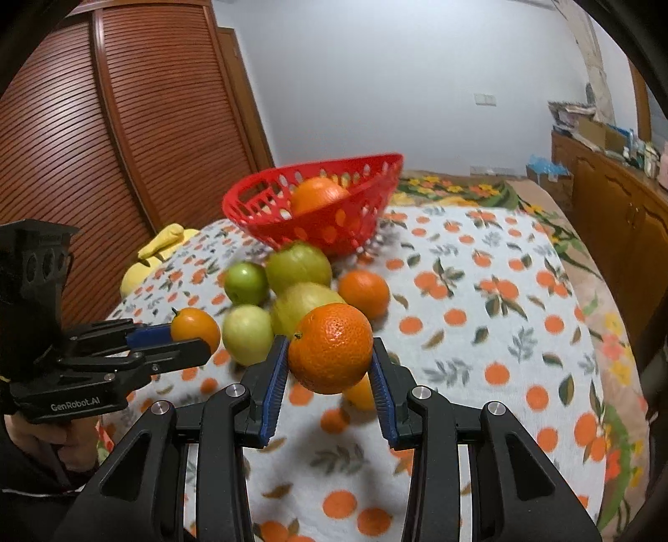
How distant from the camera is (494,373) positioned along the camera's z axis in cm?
15.1

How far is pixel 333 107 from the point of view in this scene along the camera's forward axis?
72.60 inches

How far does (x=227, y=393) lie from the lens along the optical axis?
74 millimetres

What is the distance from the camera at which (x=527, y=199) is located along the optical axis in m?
0.867

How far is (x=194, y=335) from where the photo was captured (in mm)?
151

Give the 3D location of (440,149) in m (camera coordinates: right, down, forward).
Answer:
(0.928, -1.045, 1.767)

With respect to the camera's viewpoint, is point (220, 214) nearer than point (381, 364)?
No

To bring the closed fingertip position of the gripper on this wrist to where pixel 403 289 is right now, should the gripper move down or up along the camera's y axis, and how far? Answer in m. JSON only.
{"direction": "up", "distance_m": 0.023}

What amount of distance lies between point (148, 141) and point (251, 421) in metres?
1.109

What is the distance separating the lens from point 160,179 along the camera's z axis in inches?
32.37

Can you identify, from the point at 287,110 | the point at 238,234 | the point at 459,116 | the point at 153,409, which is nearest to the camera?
the point at 153,409

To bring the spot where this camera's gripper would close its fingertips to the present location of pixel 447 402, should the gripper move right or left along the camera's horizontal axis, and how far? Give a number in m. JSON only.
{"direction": "right", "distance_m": 0.038}

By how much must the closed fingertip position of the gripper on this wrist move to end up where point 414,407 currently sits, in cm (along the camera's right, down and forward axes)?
(2.7, 0.6, -5.7)

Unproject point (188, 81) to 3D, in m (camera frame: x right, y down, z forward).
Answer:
(-0.650, -0.920, 0.809)

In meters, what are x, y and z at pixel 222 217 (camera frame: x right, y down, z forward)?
(-0.514, -0.292, 1.168)

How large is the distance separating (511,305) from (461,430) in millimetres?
185

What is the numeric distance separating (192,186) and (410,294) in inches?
42.74

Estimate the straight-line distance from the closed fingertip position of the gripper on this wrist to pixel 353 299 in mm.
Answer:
85

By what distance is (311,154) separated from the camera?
2.224 metres

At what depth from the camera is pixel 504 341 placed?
16.8 cm

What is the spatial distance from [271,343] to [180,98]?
3.990 feet

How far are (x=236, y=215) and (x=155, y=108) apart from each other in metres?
0.937

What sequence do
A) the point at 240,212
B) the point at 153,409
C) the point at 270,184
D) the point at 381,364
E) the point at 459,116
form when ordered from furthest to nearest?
the point at 459,116 → the point at 270,184 → the point at 240,212 → the point at 381,364 → the point at 153,409

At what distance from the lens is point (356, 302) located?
209 millimetres

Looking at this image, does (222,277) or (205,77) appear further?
(205,77)

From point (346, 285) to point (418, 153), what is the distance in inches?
82.02

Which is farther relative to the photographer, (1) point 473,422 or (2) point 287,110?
(2) point 287,110
